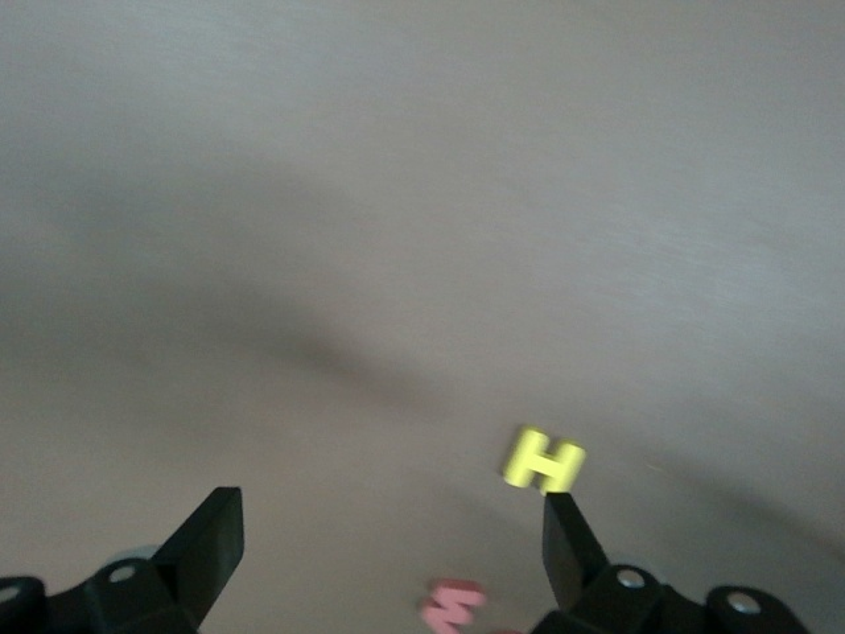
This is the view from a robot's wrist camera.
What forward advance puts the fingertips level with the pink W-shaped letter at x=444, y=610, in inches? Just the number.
4.2

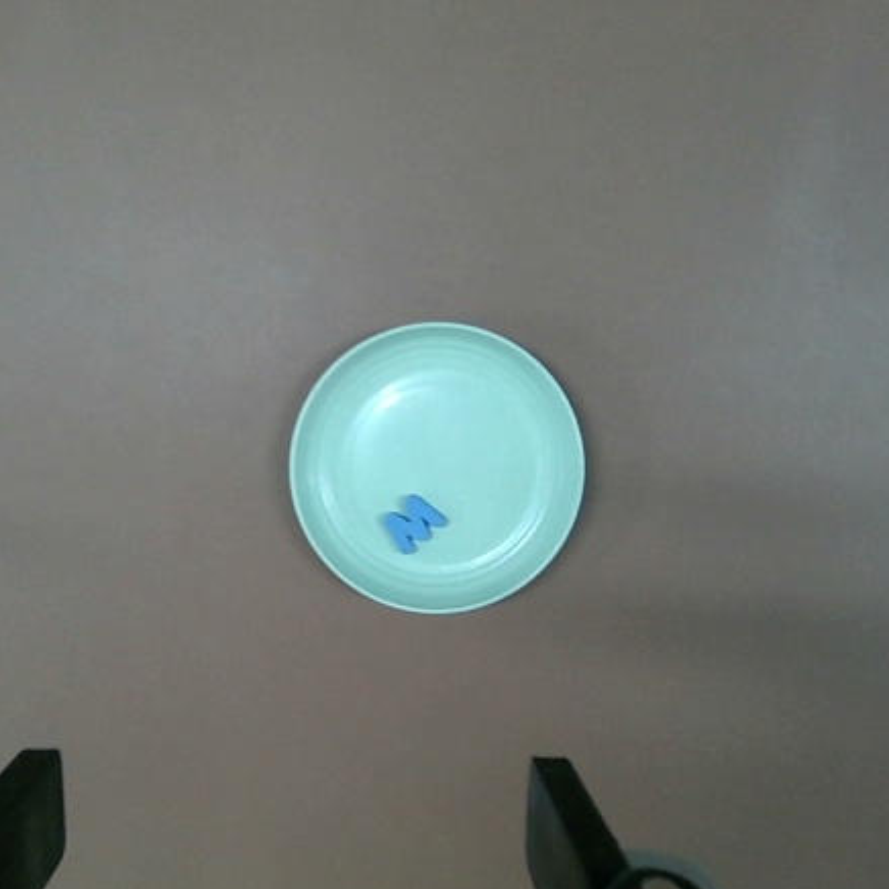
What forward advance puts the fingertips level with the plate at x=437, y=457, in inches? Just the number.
15.7

